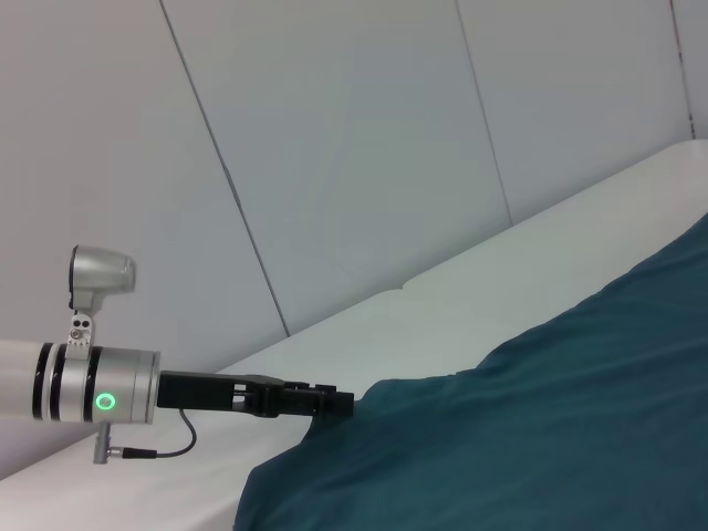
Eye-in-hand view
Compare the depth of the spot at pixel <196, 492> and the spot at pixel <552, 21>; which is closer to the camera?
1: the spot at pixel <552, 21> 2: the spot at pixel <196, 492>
2: the spot at pixel <196, 492>
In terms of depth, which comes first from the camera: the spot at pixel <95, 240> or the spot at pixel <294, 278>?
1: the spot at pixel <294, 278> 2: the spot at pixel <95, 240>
2: the spot at pixel <95, 240>
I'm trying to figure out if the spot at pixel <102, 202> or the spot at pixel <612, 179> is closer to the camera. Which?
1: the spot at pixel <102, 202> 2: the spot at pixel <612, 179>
1: the spot at pixel <102, 202>
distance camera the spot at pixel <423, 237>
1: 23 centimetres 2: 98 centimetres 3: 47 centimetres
2: 98 centimetres
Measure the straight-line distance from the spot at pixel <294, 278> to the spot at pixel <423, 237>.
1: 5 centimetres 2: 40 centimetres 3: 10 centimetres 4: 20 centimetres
4: 20 centimetres
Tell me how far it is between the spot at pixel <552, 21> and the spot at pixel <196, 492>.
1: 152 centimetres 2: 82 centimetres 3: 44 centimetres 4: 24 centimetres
2: 82 centimetres
